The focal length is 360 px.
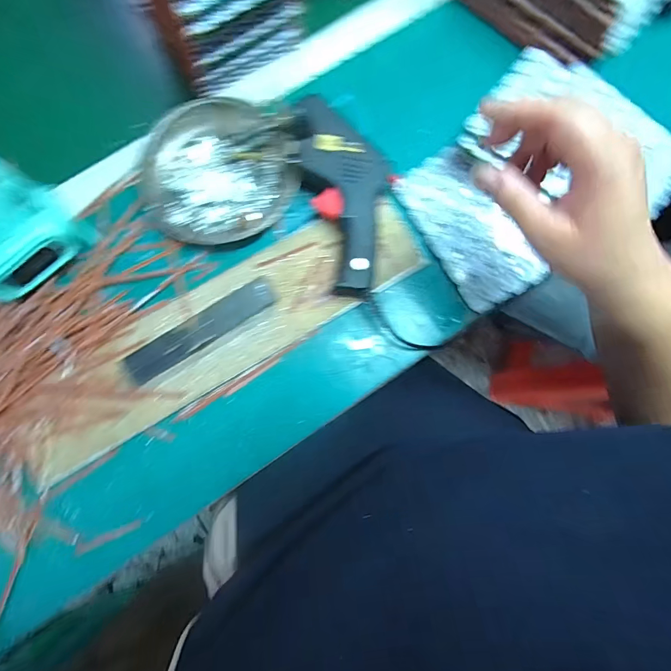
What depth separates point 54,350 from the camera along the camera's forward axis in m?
0.321

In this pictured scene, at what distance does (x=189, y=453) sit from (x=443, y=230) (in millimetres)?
316

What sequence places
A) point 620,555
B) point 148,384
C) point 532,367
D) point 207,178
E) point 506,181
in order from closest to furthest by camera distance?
point 620,555 < point 506,181 < point 148,384 < point 207,178 < point 532,367

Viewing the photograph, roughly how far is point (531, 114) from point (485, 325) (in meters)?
0.937

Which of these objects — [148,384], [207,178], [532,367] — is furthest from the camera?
[532,367]

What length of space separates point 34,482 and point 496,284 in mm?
448

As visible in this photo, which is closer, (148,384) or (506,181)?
(506,181)

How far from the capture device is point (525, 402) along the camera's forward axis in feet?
3.486

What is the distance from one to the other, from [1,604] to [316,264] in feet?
1.312

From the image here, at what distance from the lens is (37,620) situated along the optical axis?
0.302m

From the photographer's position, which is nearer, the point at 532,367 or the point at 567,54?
the point at 567,54

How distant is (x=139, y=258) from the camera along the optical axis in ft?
1.125

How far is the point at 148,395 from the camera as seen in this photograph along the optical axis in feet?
1.056

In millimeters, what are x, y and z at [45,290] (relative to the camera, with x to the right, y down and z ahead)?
(-266, -41, 333)

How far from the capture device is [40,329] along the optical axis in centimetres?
32.5

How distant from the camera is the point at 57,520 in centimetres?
31.5

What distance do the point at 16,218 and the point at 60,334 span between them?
10.1 cm

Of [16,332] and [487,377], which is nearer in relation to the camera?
[16,332]

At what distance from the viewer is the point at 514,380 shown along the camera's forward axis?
1.065 metres

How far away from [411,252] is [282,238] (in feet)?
0.406

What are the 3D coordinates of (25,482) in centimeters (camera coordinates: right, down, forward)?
(-26.8, 12.8, 31.5)

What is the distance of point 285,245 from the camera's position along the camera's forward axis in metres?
0.347

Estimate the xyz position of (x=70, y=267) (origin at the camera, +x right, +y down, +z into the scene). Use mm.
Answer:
(-247, -64, 340)
